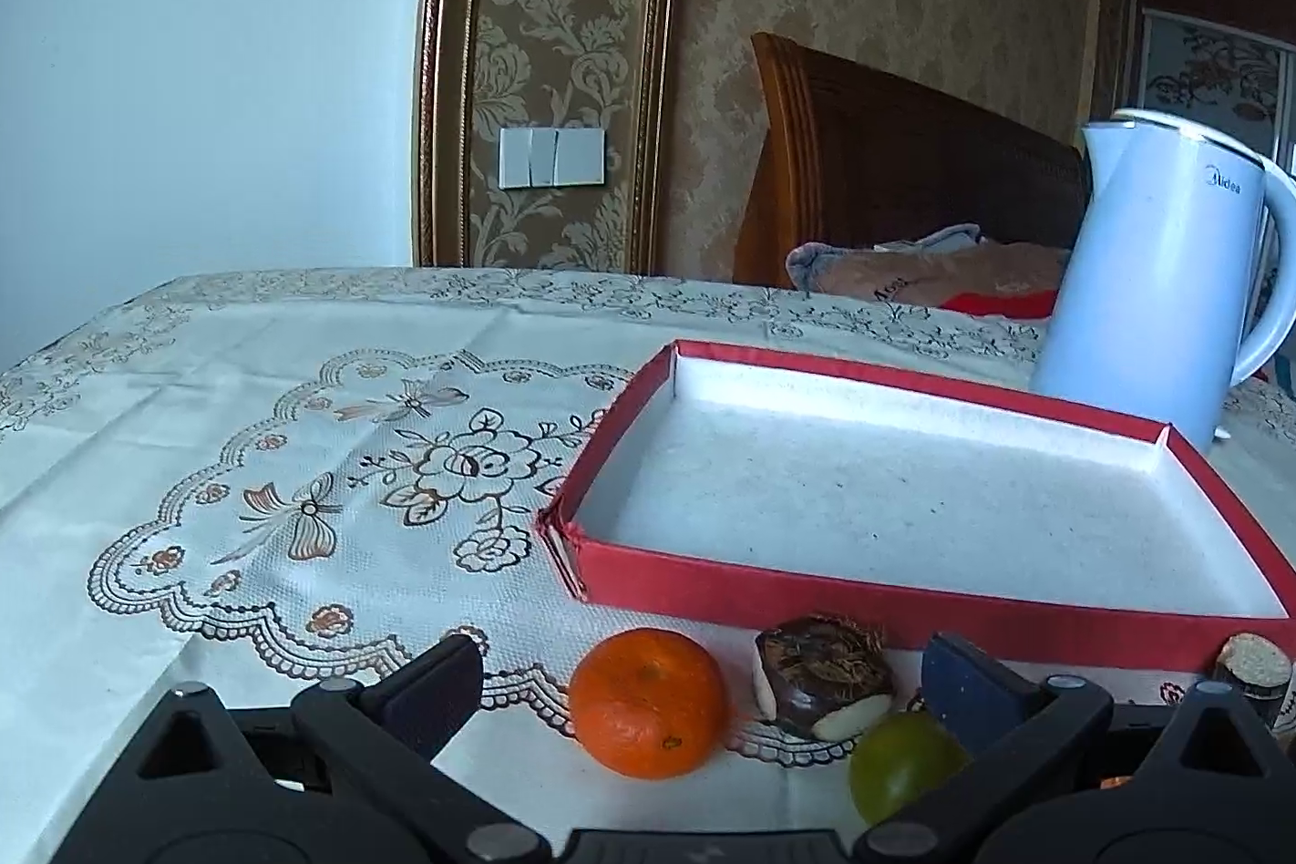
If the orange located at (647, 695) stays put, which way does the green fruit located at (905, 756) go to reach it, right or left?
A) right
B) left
B)
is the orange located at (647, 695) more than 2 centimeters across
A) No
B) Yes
B)
